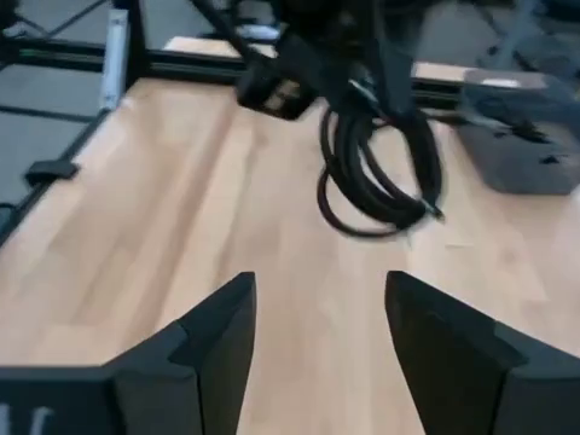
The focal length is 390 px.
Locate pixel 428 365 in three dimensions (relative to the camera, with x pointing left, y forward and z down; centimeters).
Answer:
(-2.9, 8.2, 3.1)

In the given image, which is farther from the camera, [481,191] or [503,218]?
[481,191]

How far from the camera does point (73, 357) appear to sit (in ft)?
1.018

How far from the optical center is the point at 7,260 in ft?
1.219

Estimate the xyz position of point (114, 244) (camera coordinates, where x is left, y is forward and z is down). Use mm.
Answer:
(179, 395, 28)

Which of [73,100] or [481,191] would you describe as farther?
[73,100]

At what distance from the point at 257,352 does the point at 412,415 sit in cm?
13.0

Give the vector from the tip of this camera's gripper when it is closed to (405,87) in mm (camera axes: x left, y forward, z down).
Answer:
(-46, 74, -79)

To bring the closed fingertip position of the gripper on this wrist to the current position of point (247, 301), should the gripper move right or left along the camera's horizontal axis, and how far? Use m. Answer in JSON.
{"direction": "left", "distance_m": 0.018}

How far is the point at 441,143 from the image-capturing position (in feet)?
1.884

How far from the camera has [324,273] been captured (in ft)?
1.281

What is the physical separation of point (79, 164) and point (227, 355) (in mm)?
484

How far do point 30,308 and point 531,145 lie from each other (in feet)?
1.775

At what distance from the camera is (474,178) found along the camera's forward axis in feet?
1.711

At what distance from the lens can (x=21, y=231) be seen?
39.8 centimetres

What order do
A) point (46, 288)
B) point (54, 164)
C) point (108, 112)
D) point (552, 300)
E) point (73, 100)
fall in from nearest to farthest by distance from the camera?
point (46, 288) → point (552, 300) → point (54, 164) → point (108, 112) → point (73, 100)

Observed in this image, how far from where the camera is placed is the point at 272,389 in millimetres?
305

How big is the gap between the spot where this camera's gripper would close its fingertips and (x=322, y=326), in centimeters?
25.2

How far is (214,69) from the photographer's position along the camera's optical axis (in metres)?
0.651

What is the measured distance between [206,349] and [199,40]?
788 mm

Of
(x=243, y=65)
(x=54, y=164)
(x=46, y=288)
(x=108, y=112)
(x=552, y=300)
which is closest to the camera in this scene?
(x=46, y=288)

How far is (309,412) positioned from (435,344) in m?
0.249

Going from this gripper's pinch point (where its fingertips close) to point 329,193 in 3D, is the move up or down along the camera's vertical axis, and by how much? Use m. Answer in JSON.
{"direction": "up", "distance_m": 0.047}

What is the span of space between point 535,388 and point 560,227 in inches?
19.78

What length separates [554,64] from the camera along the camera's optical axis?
9.001 feet

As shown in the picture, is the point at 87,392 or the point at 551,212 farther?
the point at 551,212

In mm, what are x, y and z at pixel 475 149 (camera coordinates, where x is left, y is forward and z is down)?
(-252, 536, -93)
